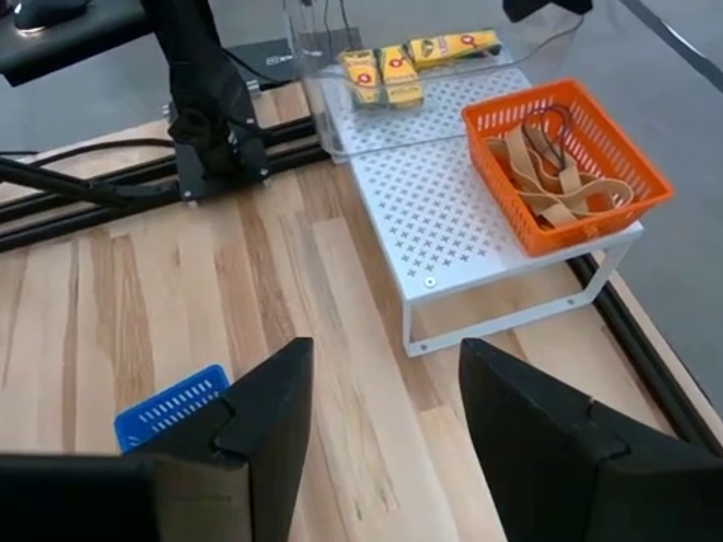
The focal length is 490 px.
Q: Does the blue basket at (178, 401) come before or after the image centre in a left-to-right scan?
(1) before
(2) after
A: 1
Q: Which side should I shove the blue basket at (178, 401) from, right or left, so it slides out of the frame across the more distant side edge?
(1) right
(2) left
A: 2
